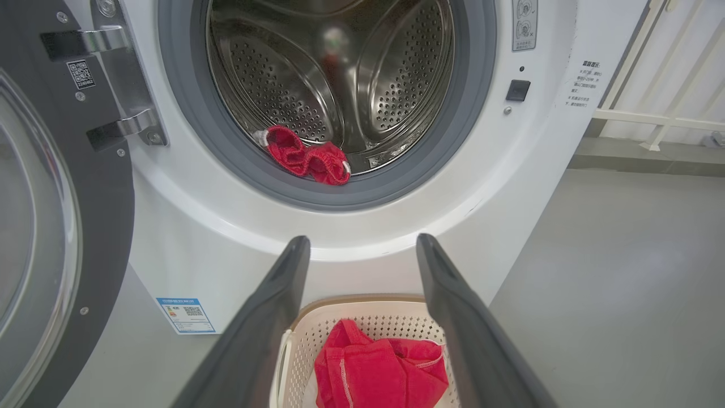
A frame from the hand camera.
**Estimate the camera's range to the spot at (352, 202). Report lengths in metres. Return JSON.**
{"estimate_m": 0.380}

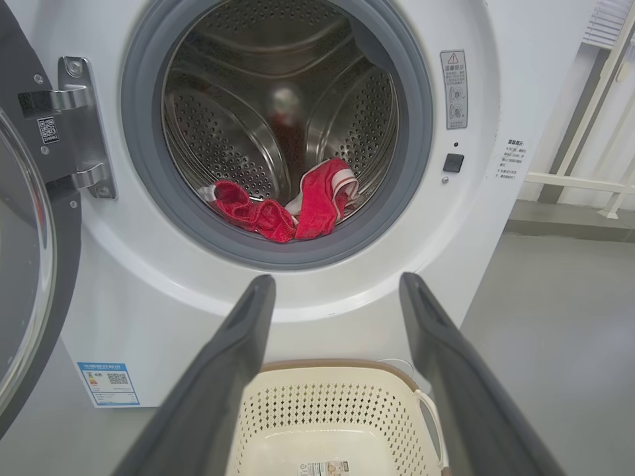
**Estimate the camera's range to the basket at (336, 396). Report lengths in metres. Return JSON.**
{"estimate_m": 0.547}

